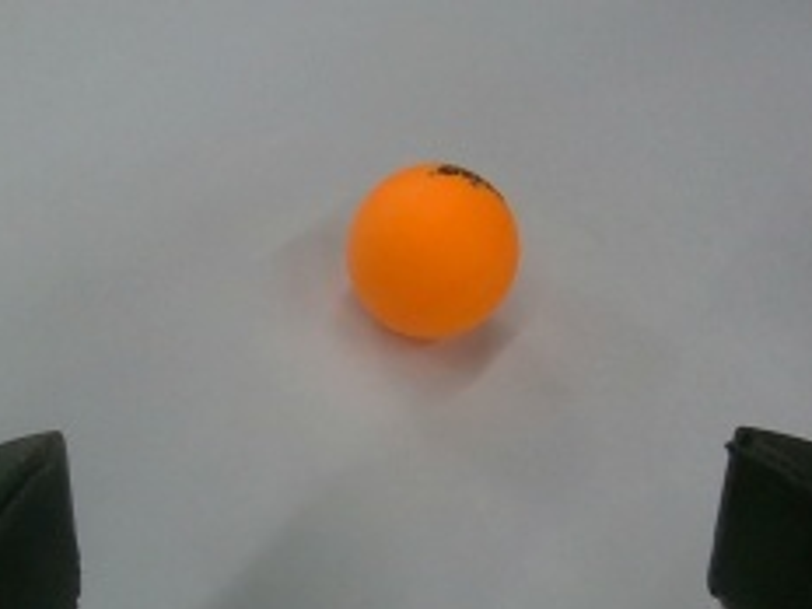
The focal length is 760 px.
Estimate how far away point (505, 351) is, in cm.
19.3
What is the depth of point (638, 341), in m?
0.201
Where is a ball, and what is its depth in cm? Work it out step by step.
Pixel: (435, 250)
Opposite edges: (434, 166), (434, 341)
Size in the image = 341 - 166 = 175 px
True size ≈ 3.8 cm
Distance from the camera = focal length × true size / size in the image = 760 × 3.8 / 175 = 16.5 cm
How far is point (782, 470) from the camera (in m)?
0.074
